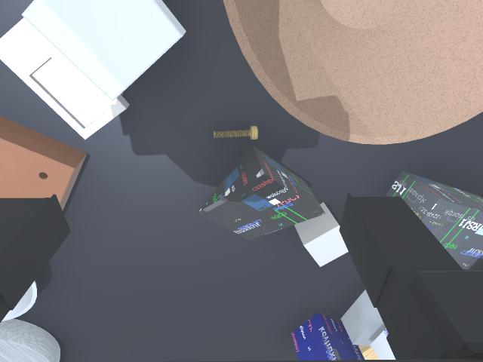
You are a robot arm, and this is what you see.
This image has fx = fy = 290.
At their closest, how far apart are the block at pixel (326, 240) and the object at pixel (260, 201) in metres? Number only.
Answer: 0.019
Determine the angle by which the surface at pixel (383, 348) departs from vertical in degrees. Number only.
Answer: 11
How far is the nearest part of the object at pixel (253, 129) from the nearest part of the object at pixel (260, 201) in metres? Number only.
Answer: 0.007
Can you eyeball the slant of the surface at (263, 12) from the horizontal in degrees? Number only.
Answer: 45
